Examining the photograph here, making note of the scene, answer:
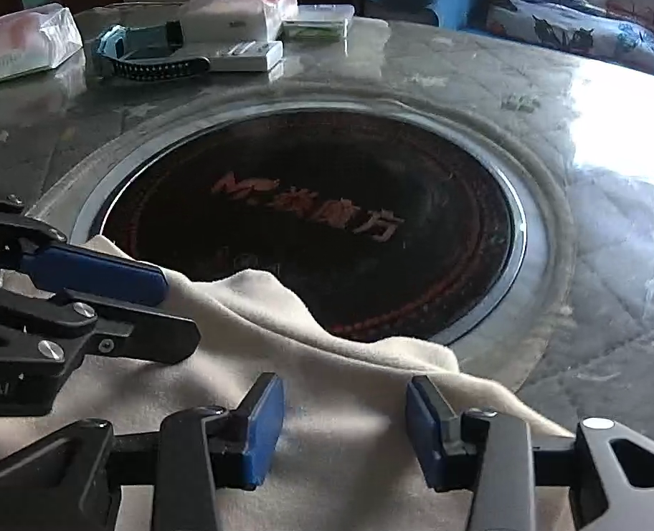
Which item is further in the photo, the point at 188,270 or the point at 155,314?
the point at 188,270

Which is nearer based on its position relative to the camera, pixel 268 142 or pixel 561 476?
pixel 561 476

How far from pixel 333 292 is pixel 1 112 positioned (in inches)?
15.74

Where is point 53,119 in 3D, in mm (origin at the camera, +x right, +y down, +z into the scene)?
(-233, -123, 398)

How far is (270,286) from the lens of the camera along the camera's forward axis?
21.8 cm

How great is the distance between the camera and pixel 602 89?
1.336ft

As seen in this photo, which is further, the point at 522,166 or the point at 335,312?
the point at 522,166

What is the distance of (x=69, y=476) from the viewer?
6.9cm

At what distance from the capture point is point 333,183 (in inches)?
12.11

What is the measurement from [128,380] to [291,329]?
62 millimetres

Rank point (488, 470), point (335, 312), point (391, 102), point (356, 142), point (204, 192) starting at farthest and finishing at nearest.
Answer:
point (391, 102) > point (356, 142) > point (204, 192) > point (335, 312) > point (488, 470)

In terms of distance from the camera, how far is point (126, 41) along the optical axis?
18.23 inches

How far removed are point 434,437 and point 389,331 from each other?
12.3 cm

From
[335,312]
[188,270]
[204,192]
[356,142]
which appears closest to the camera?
[335,312]

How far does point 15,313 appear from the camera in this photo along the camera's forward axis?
0.124 metres

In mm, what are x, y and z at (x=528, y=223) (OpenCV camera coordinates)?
(108, -22, 271)

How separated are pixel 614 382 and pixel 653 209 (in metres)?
0.143

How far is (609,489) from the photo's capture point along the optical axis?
0.203 ft

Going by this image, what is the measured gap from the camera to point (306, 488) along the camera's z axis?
0.480 feet

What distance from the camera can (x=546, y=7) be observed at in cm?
143.6

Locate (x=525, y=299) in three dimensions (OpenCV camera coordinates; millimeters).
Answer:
(90, 15, 230)

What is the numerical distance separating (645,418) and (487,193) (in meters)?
0.162

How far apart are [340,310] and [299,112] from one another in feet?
0.646
